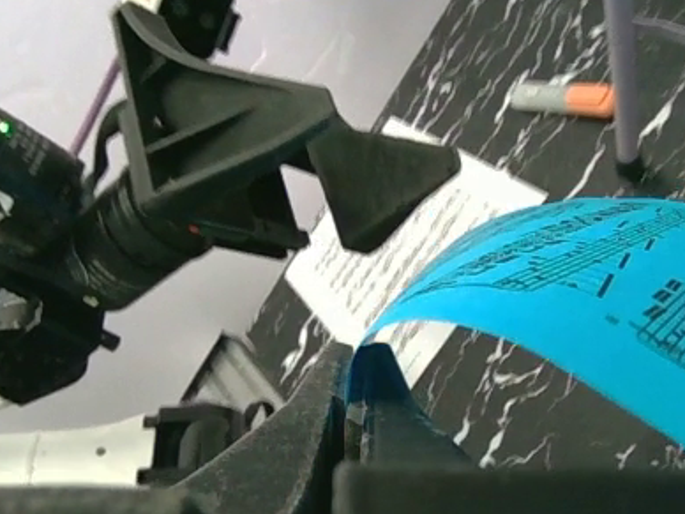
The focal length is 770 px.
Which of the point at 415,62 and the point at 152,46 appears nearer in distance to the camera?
the point at 152,46

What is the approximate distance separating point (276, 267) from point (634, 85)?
52.7cm

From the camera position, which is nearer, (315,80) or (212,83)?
(212,83)

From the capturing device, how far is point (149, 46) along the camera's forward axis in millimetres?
323

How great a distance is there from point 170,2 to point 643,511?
38.7 cm

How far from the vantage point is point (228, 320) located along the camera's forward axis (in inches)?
35.02

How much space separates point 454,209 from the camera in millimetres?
672

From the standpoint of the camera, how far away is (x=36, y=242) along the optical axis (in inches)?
14.80

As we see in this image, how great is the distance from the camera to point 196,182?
0.961 feet

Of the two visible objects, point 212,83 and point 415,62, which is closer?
point 212,83

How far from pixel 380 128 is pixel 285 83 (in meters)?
0.572

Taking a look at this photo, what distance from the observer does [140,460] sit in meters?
0.540

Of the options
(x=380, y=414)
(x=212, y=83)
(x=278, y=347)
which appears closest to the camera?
(x=380, y=414)

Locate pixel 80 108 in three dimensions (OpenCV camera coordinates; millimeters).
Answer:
(-254, -144, 765)

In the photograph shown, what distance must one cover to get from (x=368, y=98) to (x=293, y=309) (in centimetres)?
26.0

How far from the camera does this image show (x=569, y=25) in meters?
0.666

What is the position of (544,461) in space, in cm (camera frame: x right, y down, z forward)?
(12.8, 12.9, 47.4)

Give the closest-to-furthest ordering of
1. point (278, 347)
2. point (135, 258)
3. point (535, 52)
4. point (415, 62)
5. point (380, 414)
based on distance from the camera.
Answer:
point (380, 414), point (135, 258), point (535, 52), point (278, 347), point (415, 62)

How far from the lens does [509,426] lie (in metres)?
0.509

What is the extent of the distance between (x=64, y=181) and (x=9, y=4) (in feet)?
1.401

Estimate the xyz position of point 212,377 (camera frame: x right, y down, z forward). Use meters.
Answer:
(-0.146, 0.137, 0.881)

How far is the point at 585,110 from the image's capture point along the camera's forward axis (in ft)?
1.907

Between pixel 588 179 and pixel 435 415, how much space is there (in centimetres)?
21.1
